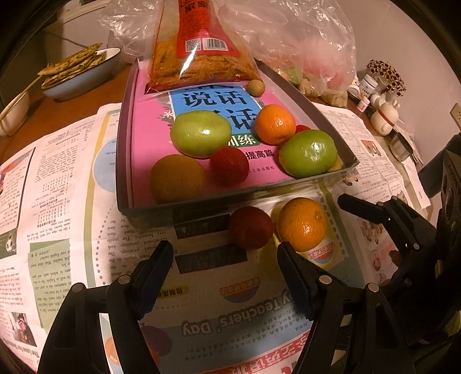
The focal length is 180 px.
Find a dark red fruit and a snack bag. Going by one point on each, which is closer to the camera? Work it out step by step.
Dark red fruit: at (250, 227), depth ~ 11.3 cm
Snack bag: at (198, 49), depth ~ 17.4 cm
Depths: 11.3 < 17.4
Closer to the camera: dark red fruit
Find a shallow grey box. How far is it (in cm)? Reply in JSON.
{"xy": [299, 184], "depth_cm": 12.6}
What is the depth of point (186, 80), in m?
0.19
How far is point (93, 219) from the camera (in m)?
0.12
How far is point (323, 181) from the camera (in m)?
0.15
